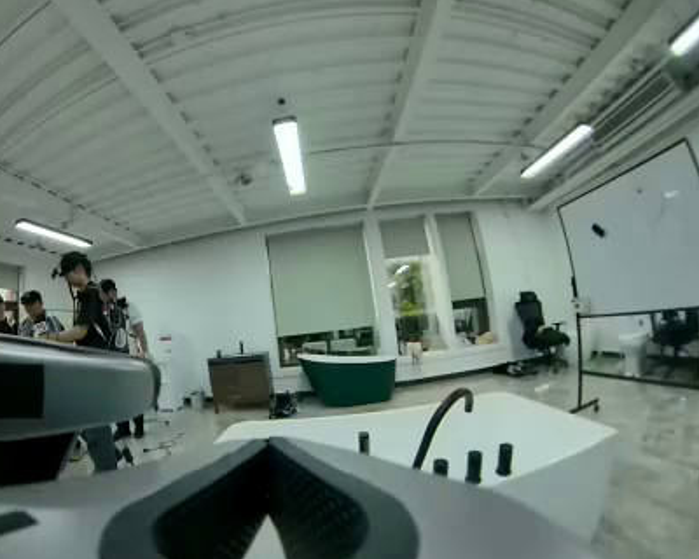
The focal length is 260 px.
more remote of the spout at (434, 425) and the point at (441, 203) = point at (441, 203)
the point at (210, 259) vs the point at (117, 198) nearer camera = point at (117, 198)
the point at (306, 215) depth estimate (metres) = 4.1
nearer to lens (the point at (231, 357) / the point at (215, 329)) = point at (231, 357)
the point at (318, 416) camera depth (metres) = 2.7
